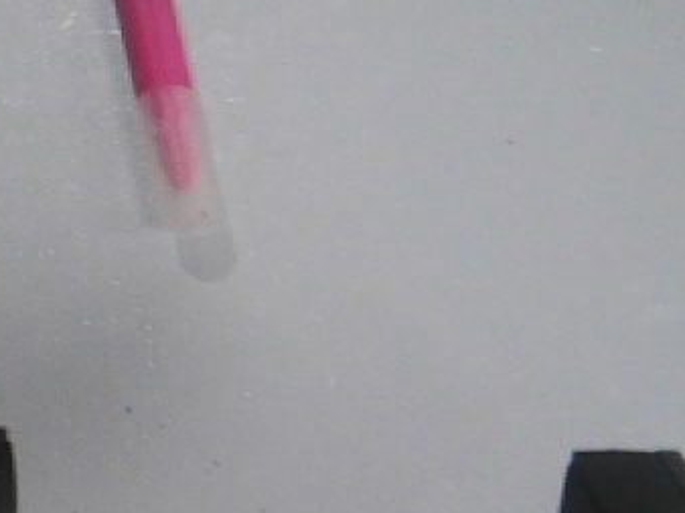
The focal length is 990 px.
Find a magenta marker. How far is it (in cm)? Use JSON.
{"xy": [183, 187], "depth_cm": 26.4}
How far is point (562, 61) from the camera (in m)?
0.271
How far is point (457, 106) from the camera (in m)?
0.269
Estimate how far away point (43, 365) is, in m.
0.259
